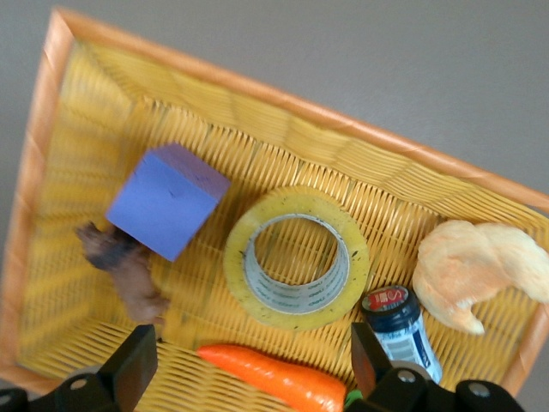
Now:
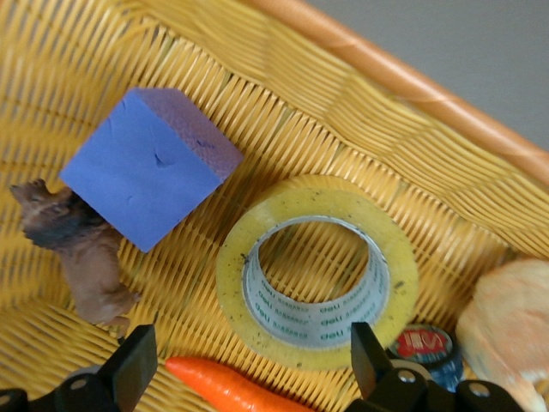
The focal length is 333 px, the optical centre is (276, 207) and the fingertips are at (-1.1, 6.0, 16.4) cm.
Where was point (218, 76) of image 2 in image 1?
[202, 128]
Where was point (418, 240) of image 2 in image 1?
[371, 222]
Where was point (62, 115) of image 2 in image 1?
[98, 175]
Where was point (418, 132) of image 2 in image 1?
[345, 146]
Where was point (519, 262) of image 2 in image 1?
[442, 223]
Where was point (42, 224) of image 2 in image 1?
[99, 251]
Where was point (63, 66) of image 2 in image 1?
[92, 140]
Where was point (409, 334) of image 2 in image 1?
[379, 294]
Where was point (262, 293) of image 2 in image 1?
[261, 281]
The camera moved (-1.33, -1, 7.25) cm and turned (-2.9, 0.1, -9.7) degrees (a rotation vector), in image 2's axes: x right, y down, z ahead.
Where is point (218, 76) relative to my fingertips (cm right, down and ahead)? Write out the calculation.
In image 1: (202, 128)
Lens distortion: small
Without the rotation = (202, 128) rotated by (2.9, -0.1, 9.7) degrees = (216, 98)
Shift in y = 98 - 76 = 22 px
Pixels from centre = 98 - 207 = -109 px
Depth = (focal length * move down - pixels from centre * move ahead) / shift = (333 * (-1) - (-109) * 7.25) / 22 = (-333 - (-790.25)) / 22 = 457.25 / 22 = 20.8 cm
Right of the camera = (x - centre x) * depth / focal length = (218 - 276) * 20.8 / 333 = -3.6 cm
Down from the camera = (y - centre y) * depth / focal length = (76 - 207) * 20.8 / 333 = -8.2 cm
Offset = (right, down, depth) - fingertips = (-3.6, -8.2, 20.8) - (-1.1, 6.0, 16.4) = (-2.5, -14.2, 4.4) cm
Would the fingertips close on that exact spot? no
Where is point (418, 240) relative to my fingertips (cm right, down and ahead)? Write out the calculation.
In image 1: (371, 222)
Lens distortion: small
Without the rotation = (371, 222) rotated by (2.9, -0.1, 9.7) degrees = (368, 221)
Shift in x = 368 - 418 = -50 px
Pixels from centre = 368 - 276 = 92 px
Depth = (focal length * move right - pixels from centre * move ahead) / shift = (333 * (-1.33) - 92 * 7.25) / (-50) = (-442.89 - 667) / (-50) = -1109.89 / (-50) = 22.2 cm
Right of the camera = (x - centre x) * depth / focal length = (418 - 276) * 22.2 / 333 = 9.5 cm
Down from the camera = (y - centre y) * depth / focal length = (240 - 207) * 22.2 / 333 = 2.2 cm
Offset = (right, down, depth) - fingertips = (9.5, 2.2, 22.2) - (-1.1, 6.0, 16.4) = (10.6, -3.8, 5.8) cm
Would the fingertips close on that exact spot? no
